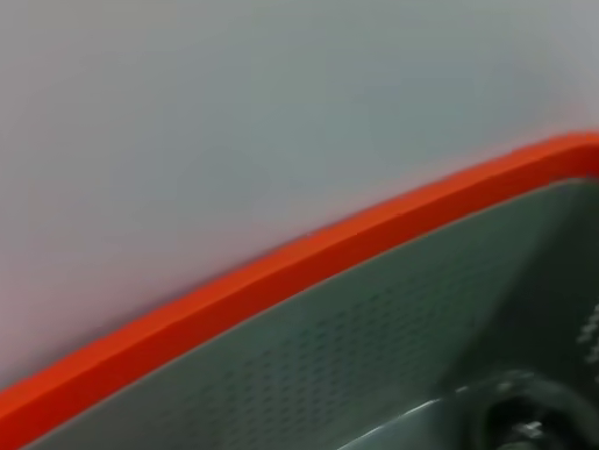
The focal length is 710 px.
camera depth of the spot at pixel (115, 184) - 9.4 inches
distance to the spot at pixel (423, 47) minus distance to the spot at pixel (14, 37) - 2.8 inches
the spot at pixel (517, 447) distance from the spot at pixel (242, 130) - 11.4 inches
the spot at pixel (368, 237)-to-spot at pixel (517, 447) depth gap - 4.8 inches
